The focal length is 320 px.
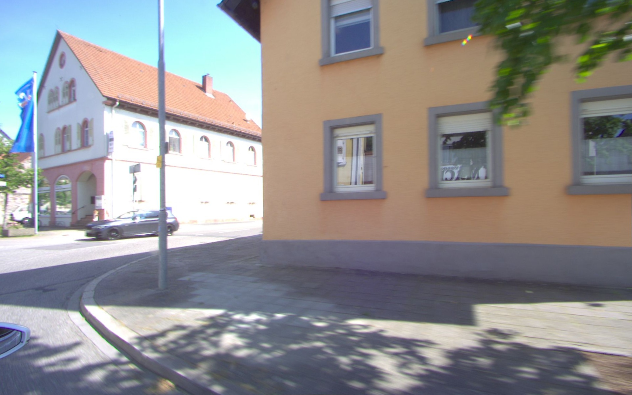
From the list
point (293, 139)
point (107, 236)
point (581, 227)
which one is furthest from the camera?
point (107, 236)

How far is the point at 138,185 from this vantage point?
22959 millimetres

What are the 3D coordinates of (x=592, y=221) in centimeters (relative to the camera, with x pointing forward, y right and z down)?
(527, 450, 28)

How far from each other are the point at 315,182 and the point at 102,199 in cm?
2018

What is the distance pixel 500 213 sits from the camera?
5765 mm

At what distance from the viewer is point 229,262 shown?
305 inches

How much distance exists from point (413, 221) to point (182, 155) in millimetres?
23901

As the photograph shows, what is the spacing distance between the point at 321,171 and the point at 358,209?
1.15 m

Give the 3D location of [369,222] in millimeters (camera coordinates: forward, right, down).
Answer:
(6603, 1079, 376)

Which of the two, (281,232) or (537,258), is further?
(281,232)

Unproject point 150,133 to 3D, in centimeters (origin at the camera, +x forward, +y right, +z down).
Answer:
(2400, -1230, -503)

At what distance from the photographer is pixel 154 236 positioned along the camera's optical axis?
16.6m

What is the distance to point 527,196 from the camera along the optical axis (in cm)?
562

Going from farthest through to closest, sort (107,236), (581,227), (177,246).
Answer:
(107,236) → (177,246) → (581,227)

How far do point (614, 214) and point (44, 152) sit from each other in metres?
35.5

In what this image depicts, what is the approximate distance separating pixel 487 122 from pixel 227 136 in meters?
27.1

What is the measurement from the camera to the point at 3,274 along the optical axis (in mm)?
7146

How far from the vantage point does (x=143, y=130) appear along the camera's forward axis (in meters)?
23.7

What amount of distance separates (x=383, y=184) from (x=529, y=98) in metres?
3.61

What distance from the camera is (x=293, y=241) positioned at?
7.14m

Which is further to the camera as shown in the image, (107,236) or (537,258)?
(107,236)

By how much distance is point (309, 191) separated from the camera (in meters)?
7.10

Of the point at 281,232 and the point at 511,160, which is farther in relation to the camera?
the point at 281,232
